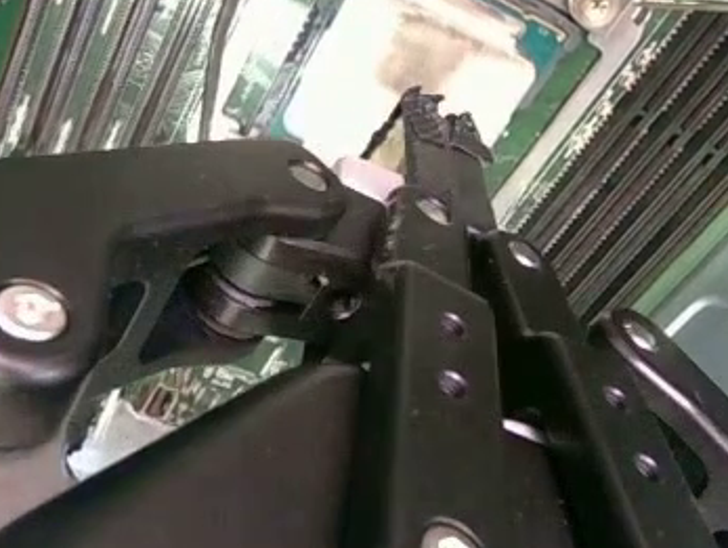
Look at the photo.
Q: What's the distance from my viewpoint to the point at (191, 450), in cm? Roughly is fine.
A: 7cm
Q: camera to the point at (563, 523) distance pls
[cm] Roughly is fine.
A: 8cm
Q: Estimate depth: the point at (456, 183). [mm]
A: 141mm
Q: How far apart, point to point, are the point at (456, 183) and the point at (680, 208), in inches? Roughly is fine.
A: 3in
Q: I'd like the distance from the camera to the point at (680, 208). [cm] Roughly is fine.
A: 20cm
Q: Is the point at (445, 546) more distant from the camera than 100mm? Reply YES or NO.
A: NO
